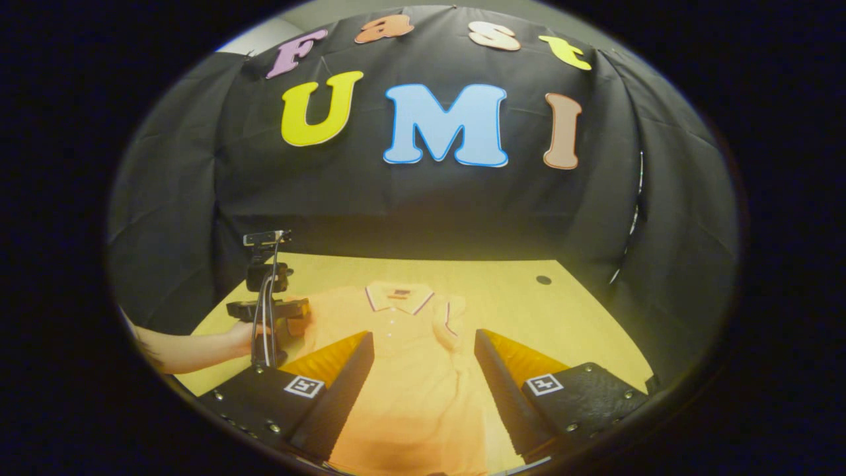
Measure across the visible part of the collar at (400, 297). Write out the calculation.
Real size ≈ 15.4 cm
Edges: (367, 295), (428, 300)
Size in the image = √((428 - 367)² + (300 - 295)²) = 61 px
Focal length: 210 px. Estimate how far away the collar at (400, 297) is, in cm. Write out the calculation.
Depth = focal length × real size / size in the image = 210 × 15.4 / 61 = 53.0 cm
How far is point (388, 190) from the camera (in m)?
0.588
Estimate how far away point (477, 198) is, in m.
0.600
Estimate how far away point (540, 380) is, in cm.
6.5
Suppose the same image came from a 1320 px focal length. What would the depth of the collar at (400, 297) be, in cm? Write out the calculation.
Depth = focal length × real size / size in the image = 1320 × 15.4 / 61 = 333.2 cm
